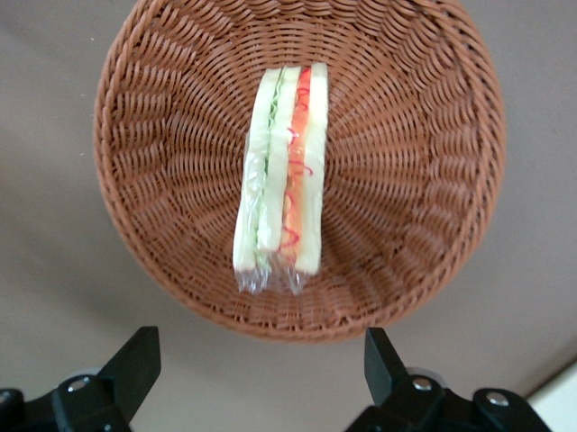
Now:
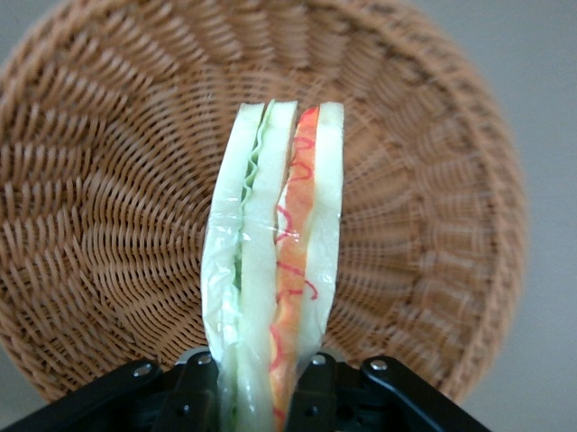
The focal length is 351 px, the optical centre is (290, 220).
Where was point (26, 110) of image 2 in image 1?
[132, 66]
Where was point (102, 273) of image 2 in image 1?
[183, 192]
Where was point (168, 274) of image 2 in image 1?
[232, 188]
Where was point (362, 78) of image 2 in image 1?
[372, 20]
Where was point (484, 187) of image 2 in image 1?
[469, 97]
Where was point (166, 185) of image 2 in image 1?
[228, 118]
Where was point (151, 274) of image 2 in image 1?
[220, 190]
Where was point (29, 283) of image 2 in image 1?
[137, 196]
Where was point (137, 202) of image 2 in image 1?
[207, 134]
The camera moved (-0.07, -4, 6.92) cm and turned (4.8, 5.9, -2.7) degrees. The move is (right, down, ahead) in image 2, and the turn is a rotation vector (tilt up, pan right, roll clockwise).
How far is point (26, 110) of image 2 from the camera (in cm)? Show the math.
Match in image 1: (132, 66)
Lens distortion: small
With the camera's turn undone = (132, 66) rotated by (-4.8, -5.9, 2.7) degrees = (100, 85)
Shift in x = 100 − 26 = 74 px
Pixels from centre = 100 − 290 = -190 px
Depth = (focal length × move right − pixels from centre × move ahead) / shift = (351 × (-0.07) − (-190) × 6.92) / 74 = (-24.57 − (-1314.8)) / 74 = 1290.23 / 74 = 17.4 cm
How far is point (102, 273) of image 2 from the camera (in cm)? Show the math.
Match in image 1: (183, 192)
Lens distortion: small
With the camera's turn undone = (183, 192) rotated by (-4.8, -5.9, 2.7) degrees = (143, 215)
Shift in y = 215 − 273 = -58 px
Pixels from centre = 215 − 220 = -5 px
Depth = (focal length × move down − pixels from centre × move ahead) / shift = (351 × (-4) − (-5) × 6.92) / (-58) = (-1404 − (-34.6)) / (-58) = -1369.4 / (-58) = 23.6 cm
